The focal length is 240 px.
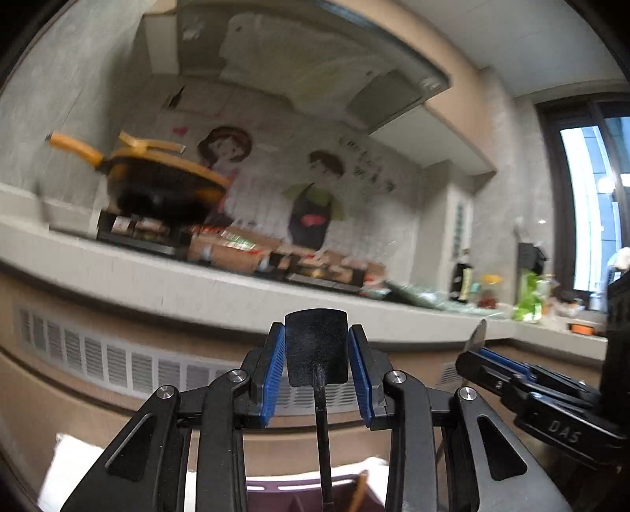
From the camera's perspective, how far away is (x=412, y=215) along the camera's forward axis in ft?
3.589

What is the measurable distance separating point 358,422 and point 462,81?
1.429m

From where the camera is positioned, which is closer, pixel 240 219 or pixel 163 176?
pixel 163 176

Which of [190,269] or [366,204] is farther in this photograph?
[366,204]

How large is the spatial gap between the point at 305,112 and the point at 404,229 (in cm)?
68.8

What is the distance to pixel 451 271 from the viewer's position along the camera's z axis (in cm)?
96.1

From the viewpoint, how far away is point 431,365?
1.371 feet

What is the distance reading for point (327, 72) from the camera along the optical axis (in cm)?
60.9

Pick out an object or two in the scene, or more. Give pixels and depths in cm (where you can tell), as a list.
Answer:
- dark metal spatula-shaped utensil (316, 346): 11.3 cm
- purple utensil caddy (284, 494)
- white cloth (67, 465)

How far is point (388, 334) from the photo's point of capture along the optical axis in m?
0.329

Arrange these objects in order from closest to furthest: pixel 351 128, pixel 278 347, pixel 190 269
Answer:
pixel 278 347, pixel 190 269, pixel 351 128

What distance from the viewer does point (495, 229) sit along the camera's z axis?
862mm

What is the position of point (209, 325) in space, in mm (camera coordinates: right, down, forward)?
(-115, 64, 237)

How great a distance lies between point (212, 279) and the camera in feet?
0.768

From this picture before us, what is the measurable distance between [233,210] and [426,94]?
789 millimetres

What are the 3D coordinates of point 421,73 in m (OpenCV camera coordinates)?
(0.327, -0.600, 0.522)

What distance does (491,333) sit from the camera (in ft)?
1.580

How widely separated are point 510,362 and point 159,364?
362mm
